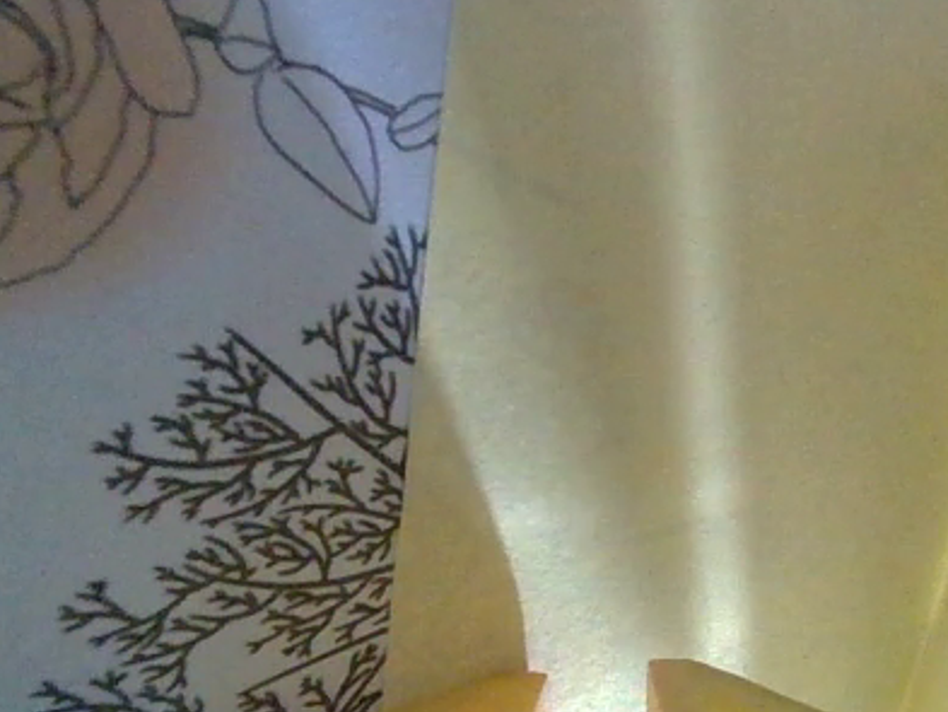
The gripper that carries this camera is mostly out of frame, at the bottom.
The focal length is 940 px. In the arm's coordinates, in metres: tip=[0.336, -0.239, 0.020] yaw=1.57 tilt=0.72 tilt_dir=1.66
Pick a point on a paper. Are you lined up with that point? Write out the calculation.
Paper: pixel (804, 237)
Where the gripper would land if lowered vertically: (572, 689)
Gap right in the picture ≈ 0.030 m
Gap up in the picture ≈ 0.043 m
Picture right, in the arm's axes = (cos(yaw), sin(yaw)) = (cos(1.57), sin(1.57)) = (0.001, 1.000)
Picture up, in the arm's axes = (-sin(yaw), cos(yaw)) = (-1.000, 0.001)
Move = gap right × picture right + gap up × picture up = 0.030 × (0.001, 1.000) + 0.043 × (-1.000, 0.001) = (-0.043, 0.030) m
New position = tip + move = (0.336, -0.239) + (-0.043, 0.030) = (0.293, -0.209) m
Length of the move = √((-0.043)² + 0.030²) = 0.052 m
Lined up (within 0.02 m)? 0.052 ≥ 0.02, so no
